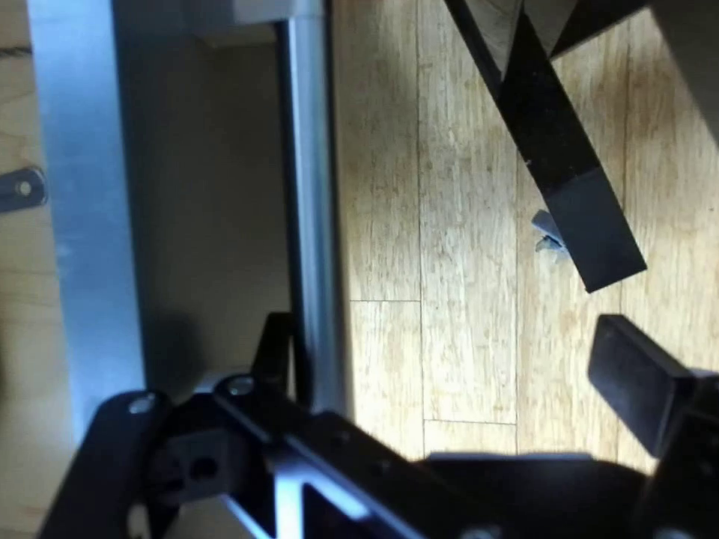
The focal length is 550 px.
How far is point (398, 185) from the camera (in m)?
0.842
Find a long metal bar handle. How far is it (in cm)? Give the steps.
Location: (323, 361)
Opposite edges: (287, 217), (338, 214)
Apparent size = sqrt((338 - 287)^2 + (217 - 214)^2) = 51 px
Physical size ≈ 1.3 cm
Distance = focal length * physical size / apparent size = 550 * 1.3 / 51 = 14.0 cm
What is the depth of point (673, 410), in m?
0.124
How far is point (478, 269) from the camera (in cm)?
83.5
